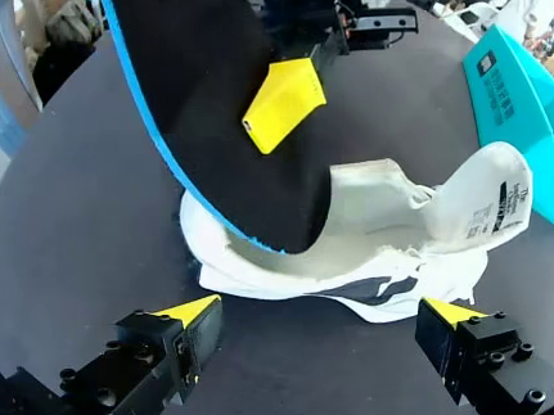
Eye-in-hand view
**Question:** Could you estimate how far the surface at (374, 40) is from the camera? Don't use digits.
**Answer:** one hundred thirty-four millimetres

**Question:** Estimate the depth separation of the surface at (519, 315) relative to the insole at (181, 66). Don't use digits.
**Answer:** one hundred seventy-five millimetres

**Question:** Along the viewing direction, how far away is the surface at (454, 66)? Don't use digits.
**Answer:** four hundred forty-one millimetres

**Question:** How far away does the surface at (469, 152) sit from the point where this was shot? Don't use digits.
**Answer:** three hundred thirty-nine millimetres

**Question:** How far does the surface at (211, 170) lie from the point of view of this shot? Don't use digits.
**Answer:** eighty-nine millimetres

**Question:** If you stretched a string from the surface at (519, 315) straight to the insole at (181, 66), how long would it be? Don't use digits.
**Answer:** four hundred fifty-nine millimetres

